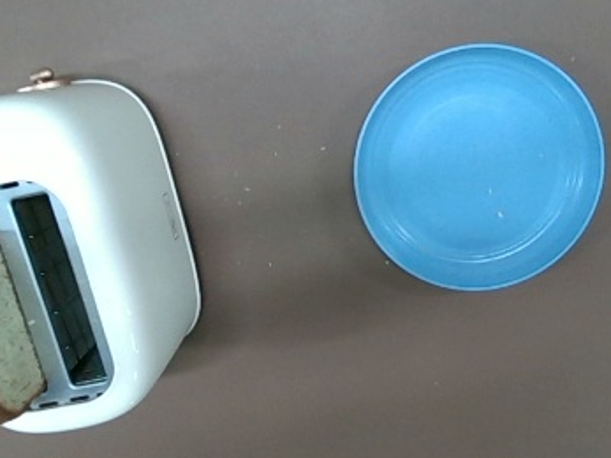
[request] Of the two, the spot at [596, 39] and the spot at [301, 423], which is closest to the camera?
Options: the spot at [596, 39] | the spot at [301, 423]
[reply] the spot at [596, 39]
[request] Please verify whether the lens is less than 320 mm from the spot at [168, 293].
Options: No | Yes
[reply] No
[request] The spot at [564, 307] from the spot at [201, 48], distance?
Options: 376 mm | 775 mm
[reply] 376 mm
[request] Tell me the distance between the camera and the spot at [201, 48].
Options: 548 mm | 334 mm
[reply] 548 mm
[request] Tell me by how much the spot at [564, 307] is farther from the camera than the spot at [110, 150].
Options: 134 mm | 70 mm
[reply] 134 mm
